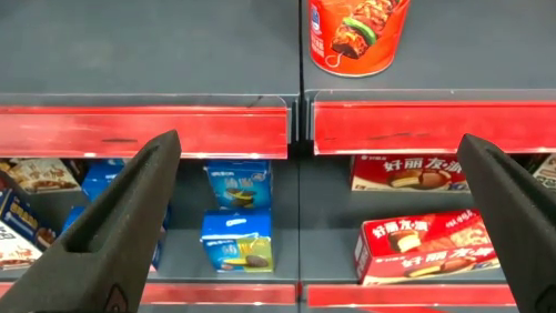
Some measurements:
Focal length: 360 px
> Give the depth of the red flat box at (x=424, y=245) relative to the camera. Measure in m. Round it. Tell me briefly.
The red flat box at (x=424, y=245) appears at a camera distance of 0.49 m.
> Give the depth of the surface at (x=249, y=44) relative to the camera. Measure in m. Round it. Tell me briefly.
The surface at (x=249, y=44) appears at a camera distance of 0.33 m.
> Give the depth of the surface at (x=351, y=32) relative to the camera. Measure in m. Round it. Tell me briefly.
The surface at (x=351, y=32) appears at a camera distance of 0.28 m.
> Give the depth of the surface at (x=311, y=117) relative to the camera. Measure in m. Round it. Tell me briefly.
The surface at (x=311, y=117) appears at a camera distance of 0.31 m.
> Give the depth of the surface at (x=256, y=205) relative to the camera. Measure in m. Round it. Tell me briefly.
The surface at (x=256, y=205) appears at a camera distance of 0.61 m.
